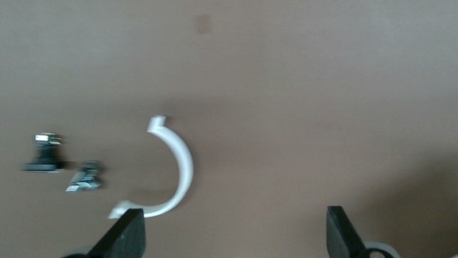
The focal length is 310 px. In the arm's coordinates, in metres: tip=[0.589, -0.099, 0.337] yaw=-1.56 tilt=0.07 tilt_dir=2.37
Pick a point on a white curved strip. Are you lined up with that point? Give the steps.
White curved strip: pixel (163, 133)
Where the gripper would land: (260, 107)
Error right in the image: about -0.159 m
Error up in the image: about -0.040 m
Image right, in the arm's axes = (cos(yaw), sin(yaw)) = (cos(-1.56), sin(-1.56)) = (0.011, -1.000)
Image up, in the arm's axes = (-sin(yaw), cos(yaw)) = (1.000, 0.011)
Move = error right * image right + error up * image up = -0.159 * (0.011, -1.000) + (-0.040) * (1.000, 0.011) = (-0.042, 0.159) m
Target = tip + move = (0.589, -0.099) + (-0.042, 0.159) = (0.547, 0.060) m
Length of the move = sqrt((-0.042)^2 + 0.159^2) = 0.164 m
Lined up (within 0.02 m)? 0.164 >= 0.02, so no
